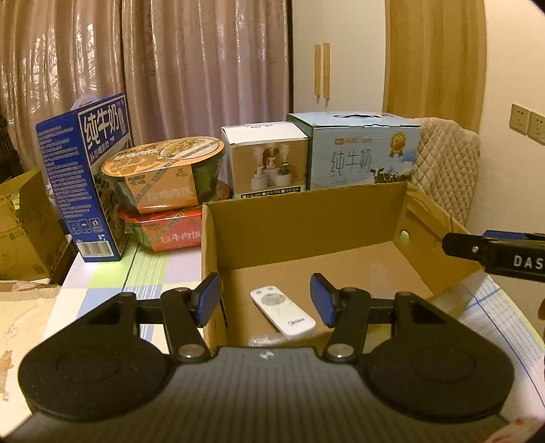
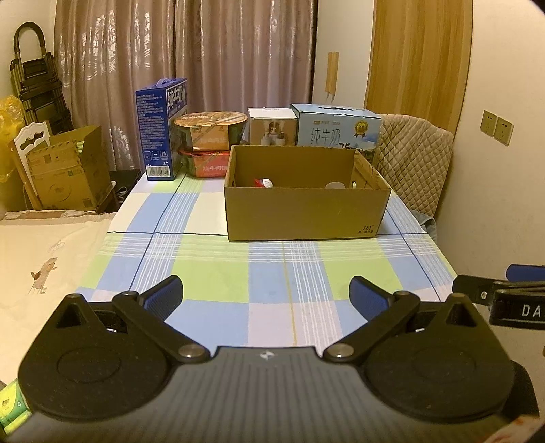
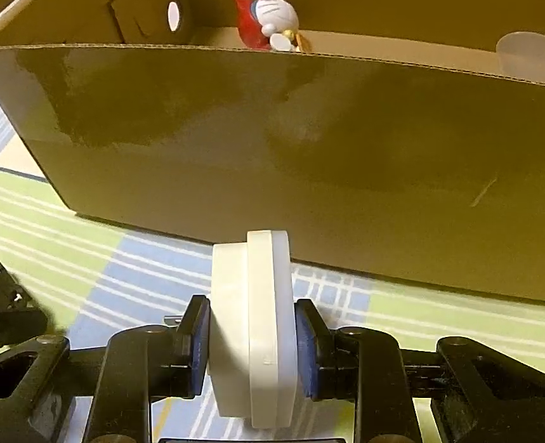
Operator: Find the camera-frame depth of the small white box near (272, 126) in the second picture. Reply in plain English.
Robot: 26.7 inches, roughly.
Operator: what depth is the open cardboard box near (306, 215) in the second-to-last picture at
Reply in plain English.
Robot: Its depth is about 19.5 inches.
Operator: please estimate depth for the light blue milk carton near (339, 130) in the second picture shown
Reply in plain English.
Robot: The camera is 27.6 inches from the light blue milk carton near (339, 130) in the second picture shown.
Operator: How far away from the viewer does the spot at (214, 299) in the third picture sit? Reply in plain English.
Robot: 5.5 inches from the camera.
